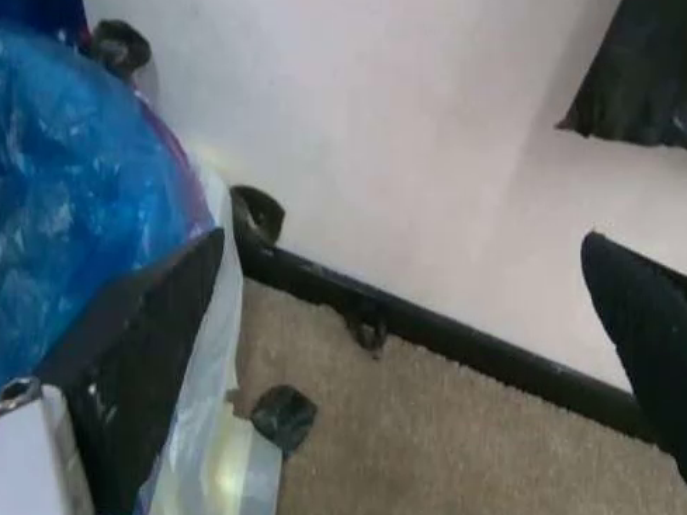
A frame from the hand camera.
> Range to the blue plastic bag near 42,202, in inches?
~12.1 inches
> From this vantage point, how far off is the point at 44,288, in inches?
~11.9 inches
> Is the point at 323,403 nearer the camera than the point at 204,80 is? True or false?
false
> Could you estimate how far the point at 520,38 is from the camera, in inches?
~13.0 inches
